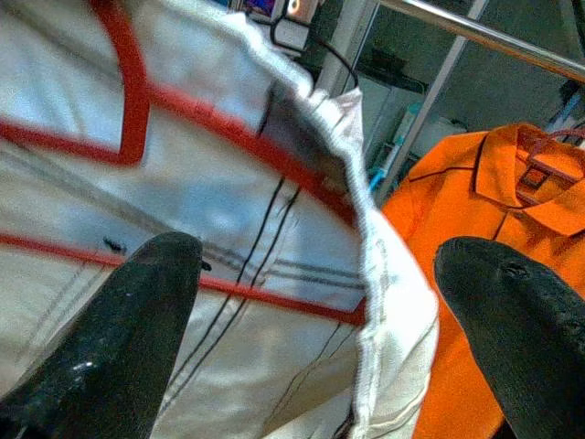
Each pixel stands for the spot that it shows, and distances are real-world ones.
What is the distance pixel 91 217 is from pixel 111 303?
0.294ft

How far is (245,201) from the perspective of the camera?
14.8cm

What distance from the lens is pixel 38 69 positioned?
11.6cm

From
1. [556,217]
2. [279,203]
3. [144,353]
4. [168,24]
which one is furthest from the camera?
[556,217]

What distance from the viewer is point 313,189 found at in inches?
5.68

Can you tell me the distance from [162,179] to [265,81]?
0.06m

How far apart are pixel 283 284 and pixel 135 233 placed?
69mm

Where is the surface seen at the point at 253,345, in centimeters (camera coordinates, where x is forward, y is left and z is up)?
(17.9, 1.7, -6.3)

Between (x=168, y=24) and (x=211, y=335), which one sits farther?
(x=211, y=335)

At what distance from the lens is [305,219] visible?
6.05 inches

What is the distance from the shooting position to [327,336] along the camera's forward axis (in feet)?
0.57

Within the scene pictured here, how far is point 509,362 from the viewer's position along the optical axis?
0.08 metres

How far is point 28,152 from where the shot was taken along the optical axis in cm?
13.2

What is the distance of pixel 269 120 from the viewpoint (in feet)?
0.41

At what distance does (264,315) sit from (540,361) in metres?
0.12

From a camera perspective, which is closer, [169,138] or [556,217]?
[169,138]

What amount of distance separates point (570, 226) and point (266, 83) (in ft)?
1.70

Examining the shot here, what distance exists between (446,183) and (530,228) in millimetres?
136

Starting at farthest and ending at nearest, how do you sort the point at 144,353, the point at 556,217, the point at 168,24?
the point at 556,217 > the point at 168,24 > the point at 144,353

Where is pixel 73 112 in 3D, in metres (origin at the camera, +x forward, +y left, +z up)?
(0.125, 0.073, 0.035)

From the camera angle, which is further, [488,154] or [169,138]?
[488,154]

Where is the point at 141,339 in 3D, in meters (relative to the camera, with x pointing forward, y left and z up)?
(0.064, 0.026, -0.022)

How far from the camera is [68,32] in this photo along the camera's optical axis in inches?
4.29
